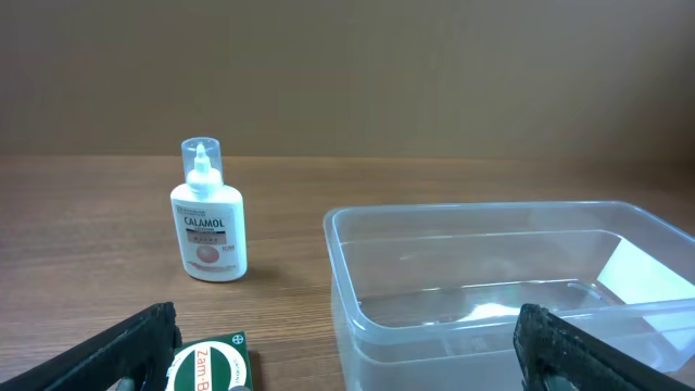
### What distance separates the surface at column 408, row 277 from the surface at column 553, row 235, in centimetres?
about 15.4 centimeters

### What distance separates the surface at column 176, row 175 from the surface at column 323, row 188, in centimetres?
about 22.1 centimeters

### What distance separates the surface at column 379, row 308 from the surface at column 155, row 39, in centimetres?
about 48.1 centimeters

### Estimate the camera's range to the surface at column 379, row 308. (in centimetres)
about 33.2 centimeters

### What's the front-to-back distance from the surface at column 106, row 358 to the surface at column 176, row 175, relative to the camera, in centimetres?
about 45.9 centimeters

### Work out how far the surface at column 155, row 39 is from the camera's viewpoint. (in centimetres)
about 50.1 centimeters

